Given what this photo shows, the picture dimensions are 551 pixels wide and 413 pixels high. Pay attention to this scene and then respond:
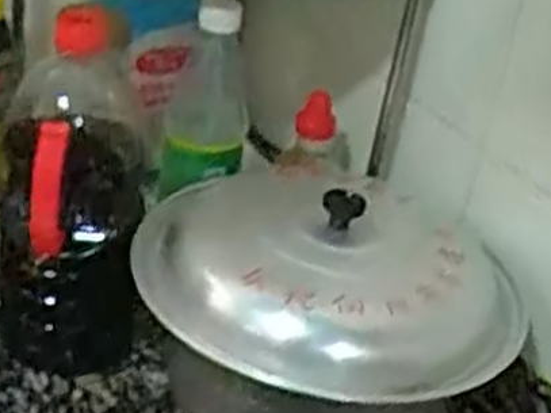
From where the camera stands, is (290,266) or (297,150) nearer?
(290,266)

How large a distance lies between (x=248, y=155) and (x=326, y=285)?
246 mm

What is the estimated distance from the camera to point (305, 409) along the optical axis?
778 mm

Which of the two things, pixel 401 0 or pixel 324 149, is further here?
pixel 324 149

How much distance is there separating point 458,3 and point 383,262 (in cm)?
23.5

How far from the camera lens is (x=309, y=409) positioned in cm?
78.0

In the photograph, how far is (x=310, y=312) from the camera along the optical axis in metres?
0.692

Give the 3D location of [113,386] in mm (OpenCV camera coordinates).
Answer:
(-126, 139, 823)

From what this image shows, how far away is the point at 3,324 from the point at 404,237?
0.325m

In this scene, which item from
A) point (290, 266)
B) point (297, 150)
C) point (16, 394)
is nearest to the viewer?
point (290, 266)

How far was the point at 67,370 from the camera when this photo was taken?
0.832 metres

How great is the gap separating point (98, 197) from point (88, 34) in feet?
0.419

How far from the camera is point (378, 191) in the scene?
81.4 cm

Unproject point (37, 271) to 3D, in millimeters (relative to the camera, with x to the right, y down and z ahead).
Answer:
(-179, 49, 799)

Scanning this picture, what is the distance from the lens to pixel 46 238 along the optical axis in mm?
790

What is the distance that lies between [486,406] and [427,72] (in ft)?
0.875

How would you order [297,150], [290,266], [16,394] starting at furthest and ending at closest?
1. [297,150]
2. [16,394]
3. [290,266]

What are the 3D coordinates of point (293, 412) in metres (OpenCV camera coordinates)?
(0.013, 0.149, 0.776)

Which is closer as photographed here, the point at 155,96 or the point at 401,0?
the point at 401,0

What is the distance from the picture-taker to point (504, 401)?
32.76 inches

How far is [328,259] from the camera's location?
0.709m

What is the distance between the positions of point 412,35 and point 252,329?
0.297 meters

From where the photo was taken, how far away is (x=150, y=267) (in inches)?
30.89
